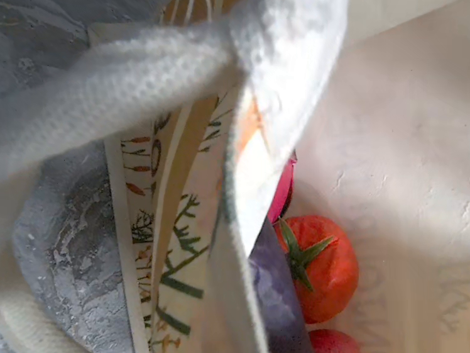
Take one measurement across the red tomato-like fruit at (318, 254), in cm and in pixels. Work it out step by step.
True size ≈ 6.6 cm
Edges: (306, 215), (338, 313)
Size in the image = √((338 - 306)² + (313 - 215)²) = 103 px
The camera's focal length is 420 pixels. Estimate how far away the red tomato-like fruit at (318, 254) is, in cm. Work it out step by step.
Distance from the camera = focal length · true size / size in the image = 420 · 6.6 / 103 = 26.9 cm
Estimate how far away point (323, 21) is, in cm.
7.4
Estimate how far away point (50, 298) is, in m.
0.280
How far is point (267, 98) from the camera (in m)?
0.074
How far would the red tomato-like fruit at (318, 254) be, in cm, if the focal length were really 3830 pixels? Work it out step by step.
Distance from the camera = focal length · true size / size in the image = 3830 · 6.6 / 103 = 245.4 cm
